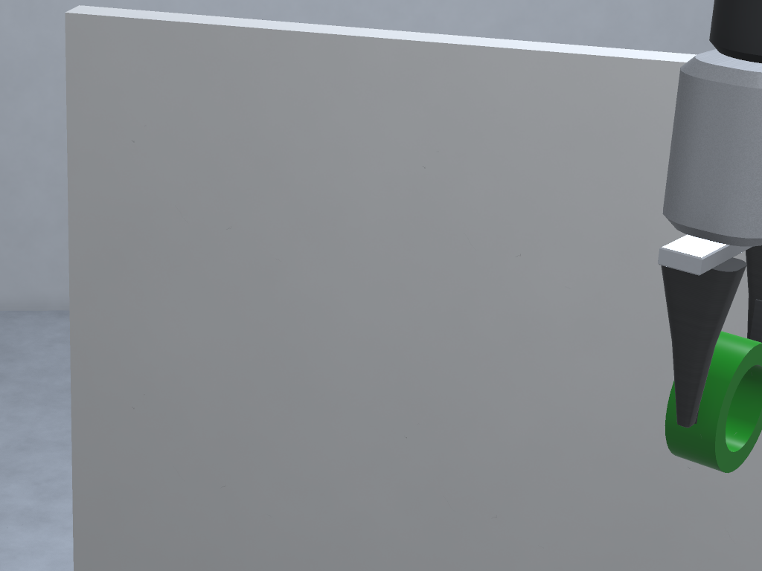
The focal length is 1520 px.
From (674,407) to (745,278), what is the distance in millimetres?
163

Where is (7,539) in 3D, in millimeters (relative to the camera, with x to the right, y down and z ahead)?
(-535, 364, 2169)

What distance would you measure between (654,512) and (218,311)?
225 mm

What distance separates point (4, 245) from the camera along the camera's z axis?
2950 mm

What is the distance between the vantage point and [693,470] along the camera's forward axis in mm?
701

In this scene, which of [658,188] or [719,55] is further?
[658,188]

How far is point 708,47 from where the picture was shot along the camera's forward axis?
119.63 inches

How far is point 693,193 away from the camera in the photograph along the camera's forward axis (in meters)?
0.484

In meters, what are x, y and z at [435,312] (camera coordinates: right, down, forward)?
(0.025, 0.012, 0.692)

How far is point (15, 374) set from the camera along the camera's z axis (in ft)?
8.896

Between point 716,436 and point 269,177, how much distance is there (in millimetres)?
253

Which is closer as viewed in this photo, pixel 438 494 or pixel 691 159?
pixel 691 159

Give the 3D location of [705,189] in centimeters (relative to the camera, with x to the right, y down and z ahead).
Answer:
(10.3, -3.1, 48.2)

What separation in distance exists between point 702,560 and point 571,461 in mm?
80

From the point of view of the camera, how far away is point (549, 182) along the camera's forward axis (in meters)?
0.664

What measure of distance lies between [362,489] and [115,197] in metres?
0.181

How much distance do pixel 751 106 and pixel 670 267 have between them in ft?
0.183

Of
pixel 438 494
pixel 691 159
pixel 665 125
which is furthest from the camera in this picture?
pixel 438 494

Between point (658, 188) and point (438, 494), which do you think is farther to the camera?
point (438, 494)

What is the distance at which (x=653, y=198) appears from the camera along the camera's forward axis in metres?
0.660

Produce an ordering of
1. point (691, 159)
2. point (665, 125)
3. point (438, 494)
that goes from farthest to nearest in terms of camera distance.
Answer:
point (438, 494), point (665, 125), point (691, 159)

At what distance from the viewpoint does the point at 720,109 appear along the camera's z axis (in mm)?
472

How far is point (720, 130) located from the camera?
0.473m
